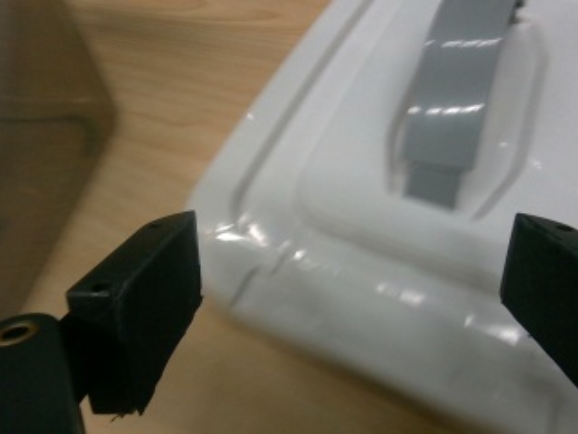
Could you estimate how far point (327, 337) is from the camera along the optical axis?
0.125 meters

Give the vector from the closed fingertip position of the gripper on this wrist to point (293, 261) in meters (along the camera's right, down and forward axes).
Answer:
(-0.014, 0.009, 0.026)

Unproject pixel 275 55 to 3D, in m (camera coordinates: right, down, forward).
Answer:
(-0.007, -0.085, 0.207)

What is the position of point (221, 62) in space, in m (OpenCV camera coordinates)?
(-0.036, -0.082, 0.210)

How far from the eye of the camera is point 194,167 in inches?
6.74

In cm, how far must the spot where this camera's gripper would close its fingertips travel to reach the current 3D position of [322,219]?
3.2

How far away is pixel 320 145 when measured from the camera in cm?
16.2

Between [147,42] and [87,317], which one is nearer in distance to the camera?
[87,317]

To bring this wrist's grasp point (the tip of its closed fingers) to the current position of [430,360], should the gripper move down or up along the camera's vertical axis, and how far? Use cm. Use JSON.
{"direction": "down", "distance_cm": 3.7}

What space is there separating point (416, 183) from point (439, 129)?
0.086ft

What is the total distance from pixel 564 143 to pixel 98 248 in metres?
0.190

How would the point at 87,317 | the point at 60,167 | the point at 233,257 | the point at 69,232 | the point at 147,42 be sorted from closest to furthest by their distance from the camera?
the point at 87,317 < the point at 233,257 < the point at 69,232 < the point at 60,167 < the point at 147,42

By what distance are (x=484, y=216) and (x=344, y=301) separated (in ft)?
0.202

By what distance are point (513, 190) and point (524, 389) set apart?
2.83 inches

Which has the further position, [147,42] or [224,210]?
[147,42]

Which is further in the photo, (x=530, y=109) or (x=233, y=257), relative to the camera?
(x=530, y=109)

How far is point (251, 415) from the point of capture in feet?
0.379

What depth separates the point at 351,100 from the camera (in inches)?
7.03

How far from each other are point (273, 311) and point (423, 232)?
0.198 ft

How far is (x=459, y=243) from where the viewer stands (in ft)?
0.446

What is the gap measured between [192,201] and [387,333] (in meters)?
0.082

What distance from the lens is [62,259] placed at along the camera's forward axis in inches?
6.07

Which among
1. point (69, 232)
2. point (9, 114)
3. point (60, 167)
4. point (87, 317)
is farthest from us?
point (9, 114)

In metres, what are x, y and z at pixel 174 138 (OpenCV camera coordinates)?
(-0.052, -0.036, 0.182)

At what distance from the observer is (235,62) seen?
8.19 inches

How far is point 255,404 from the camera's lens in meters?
0.117

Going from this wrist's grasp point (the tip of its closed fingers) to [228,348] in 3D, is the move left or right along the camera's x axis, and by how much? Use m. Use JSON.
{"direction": "left", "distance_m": 0.035}
